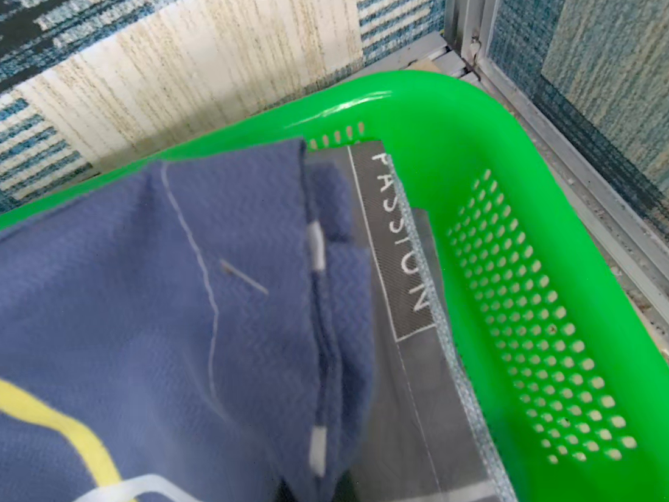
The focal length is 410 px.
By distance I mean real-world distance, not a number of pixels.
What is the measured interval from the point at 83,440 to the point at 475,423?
13.9 centimetres

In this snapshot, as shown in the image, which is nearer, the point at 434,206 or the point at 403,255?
the point at 403,255

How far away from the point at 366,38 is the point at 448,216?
18.7cm

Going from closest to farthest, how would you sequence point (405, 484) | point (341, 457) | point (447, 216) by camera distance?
1. point (341, 457)
2. point (405, 484)
3. point (447, 216)

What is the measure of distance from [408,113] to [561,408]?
0.530ft

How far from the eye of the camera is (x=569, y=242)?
182 mm

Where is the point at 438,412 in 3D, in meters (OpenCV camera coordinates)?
(0.042, 0.062, 0.170)

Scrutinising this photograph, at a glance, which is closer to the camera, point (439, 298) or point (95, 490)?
point (95, 490)

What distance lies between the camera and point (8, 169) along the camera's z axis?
310mm

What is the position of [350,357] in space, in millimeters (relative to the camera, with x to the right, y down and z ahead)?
(3, 23, 95)

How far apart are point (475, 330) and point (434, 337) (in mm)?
94

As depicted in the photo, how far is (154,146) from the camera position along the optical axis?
0.350 m

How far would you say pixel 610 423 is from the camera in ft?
0.563

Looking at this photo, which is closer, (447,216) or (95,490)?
(95,490)

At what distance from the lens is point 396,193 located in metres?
0.220

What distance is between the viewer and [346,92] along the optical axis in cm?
23.2

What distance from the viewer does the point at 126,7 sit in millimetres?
265

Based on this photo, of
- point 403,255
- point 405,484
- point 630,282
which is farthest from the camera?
point 630,282

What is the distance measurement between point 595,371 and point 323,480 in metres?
0.143

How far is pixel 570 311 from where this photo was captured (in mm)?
181

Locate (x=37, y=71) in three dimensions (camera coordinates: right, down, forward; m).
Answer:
(-0.201, -0.113, 0.269)

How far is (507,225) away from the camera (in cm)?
21.1

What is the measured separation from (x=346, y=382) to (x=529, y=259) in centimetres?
13.9
